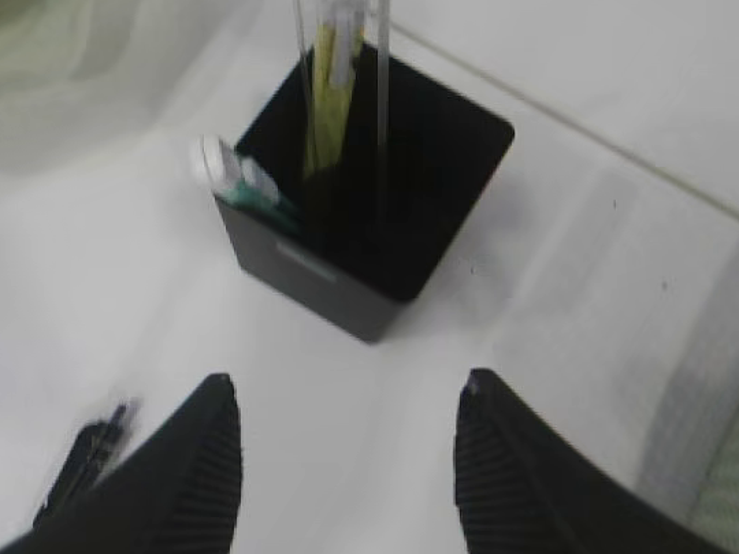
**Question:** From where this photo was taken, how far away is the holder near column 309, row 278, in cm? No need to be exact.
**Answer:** 24 cm

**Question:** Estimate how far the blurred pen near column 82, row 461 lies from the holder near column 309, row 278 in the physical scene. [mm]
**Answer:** 123 mm

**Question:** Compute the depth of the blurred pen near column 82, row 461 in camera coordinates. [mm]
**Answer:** 270 mm

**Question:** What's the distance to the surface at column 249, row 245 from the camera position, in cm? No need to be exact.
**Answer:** 24 cm

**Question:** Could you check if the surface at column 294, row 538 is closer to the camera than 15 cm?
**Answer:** no

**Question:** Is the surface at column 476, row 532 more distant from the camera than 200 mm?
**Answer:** no

